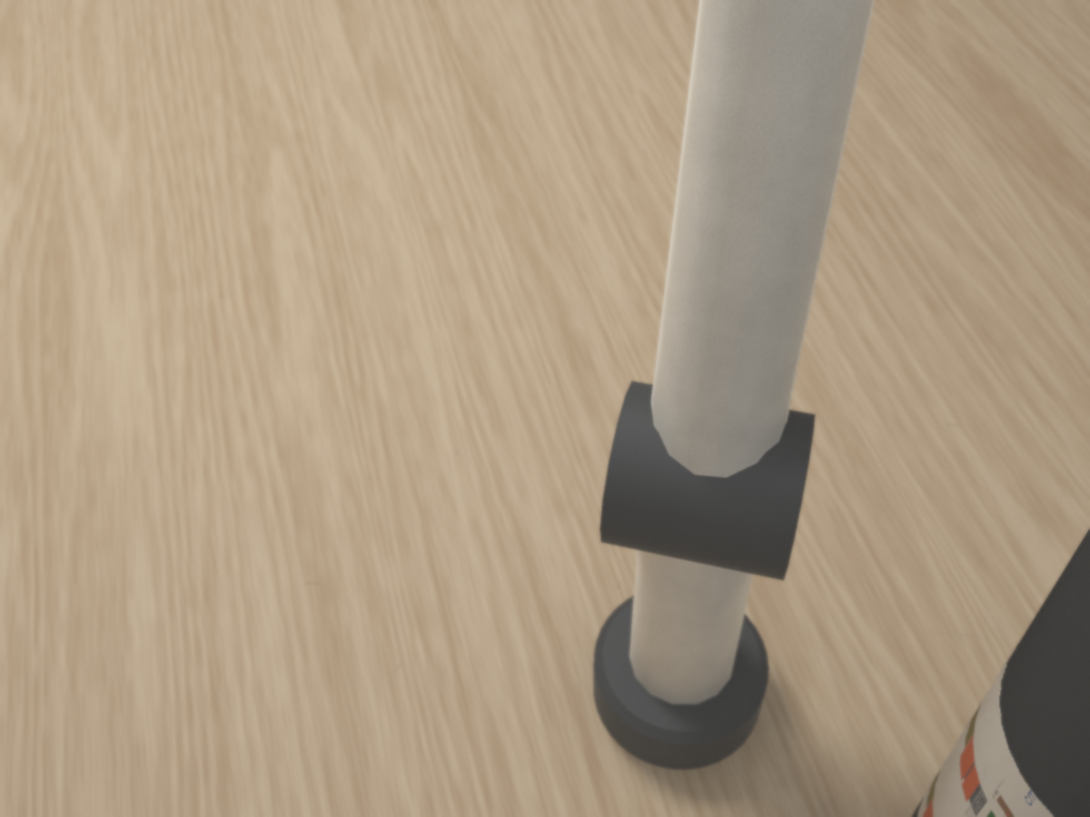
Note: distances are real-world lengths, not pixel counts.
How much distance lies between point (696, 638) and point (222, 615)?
245mm

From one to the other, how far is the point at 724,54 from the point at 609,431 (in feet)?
1.136

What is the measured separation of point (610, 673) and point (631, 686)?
11 millimetres

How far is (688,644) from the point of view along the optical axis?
449 millimetres

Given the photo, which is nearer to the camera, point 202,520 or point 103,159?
point 202,520

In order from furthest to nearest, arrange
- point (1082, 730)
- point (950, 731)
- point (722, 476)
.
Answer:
point (950, 731) → point (722, 476) → point (1082, 730)

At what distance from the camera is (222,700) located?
534mm

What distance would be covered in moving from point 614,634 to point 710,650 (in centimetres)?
6.7

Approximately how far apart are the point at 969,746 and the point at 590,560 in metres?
0.227

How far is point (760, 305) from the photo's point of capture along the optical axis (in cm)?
33.4

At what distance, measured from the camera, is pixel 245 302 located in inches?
27.46

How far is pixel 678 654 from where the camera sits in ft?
1.495

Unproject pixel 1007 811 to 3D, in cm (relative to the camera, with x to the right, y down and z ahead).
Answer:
(14.4, 12.5, 36.0)

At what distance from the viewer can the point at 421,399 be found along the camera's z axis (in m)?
0.646

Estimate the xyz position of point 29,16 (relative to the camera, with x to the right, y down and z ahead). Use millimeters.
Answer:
(-402, -306, 902)

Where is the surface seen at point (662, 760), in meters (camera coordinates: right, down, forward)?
(0.051, 0.152, 0.498)

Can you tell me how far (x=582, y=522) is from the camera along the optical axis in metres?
0.591

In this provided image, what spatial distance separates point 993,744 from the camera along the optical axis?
0.363 metres

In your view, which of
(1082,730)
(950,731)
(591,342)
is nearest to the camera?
(1082,730)

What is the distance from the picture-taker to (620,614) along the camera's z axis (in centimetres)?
51.8

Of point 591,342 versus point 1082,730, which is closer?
point 1082,730

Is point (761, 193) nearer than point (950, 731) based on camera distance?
Yes

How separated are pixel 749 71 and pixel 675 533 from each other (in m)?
0.154
